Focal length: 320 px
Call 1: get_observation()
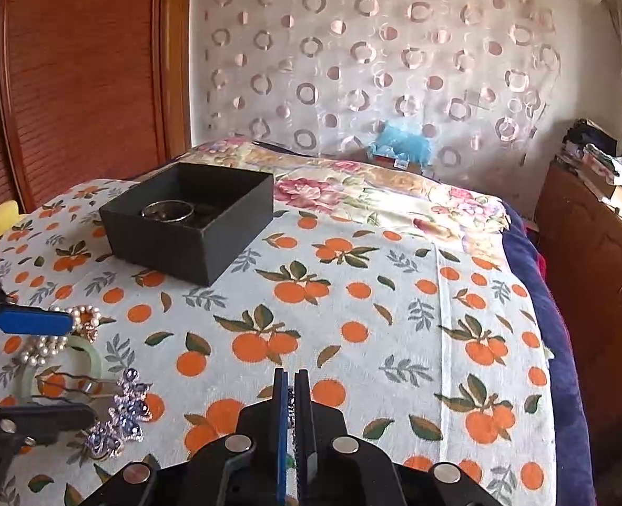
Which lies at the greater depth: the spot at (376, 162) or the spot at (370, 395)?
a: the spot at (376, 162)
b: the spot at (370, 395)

a

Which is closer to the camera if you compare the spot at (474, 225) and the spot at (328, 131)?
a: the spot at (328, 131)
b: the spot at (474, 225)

b

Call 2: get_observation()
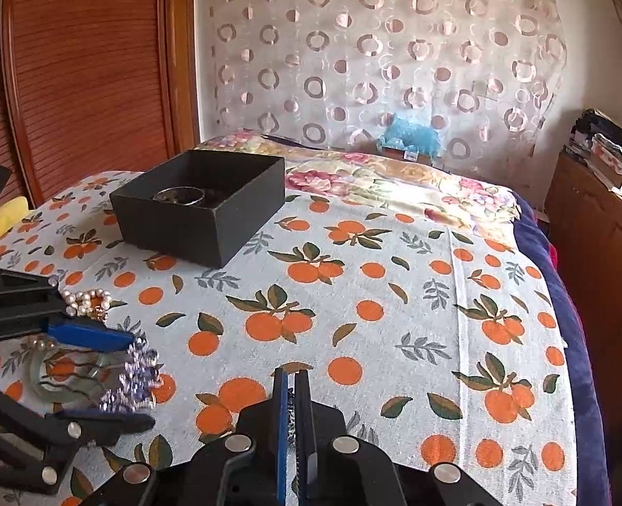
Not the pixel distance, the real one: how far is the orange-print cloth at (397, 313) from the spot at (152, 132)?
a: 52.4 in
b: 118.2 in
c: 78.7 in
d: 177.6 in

a

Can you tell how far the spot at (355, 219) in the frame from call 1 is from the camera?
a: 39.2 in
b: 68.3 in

a

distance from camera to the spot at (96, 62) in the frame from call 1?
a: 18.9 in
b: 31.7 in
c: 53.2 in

b

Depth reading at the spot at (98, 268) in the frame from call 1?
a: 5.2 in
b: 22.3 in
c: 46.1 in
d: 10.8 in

d

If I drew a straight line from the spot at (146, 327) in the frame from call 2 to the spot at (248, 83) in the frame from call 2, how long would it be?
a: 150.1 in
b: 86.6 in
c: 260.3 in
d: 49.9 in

b

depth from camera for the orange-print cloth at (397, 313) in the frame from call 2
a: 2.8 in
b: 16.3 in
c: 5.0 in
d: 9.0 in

d

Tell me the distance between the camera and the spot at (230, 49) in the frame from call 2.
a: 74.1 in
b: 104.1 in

a

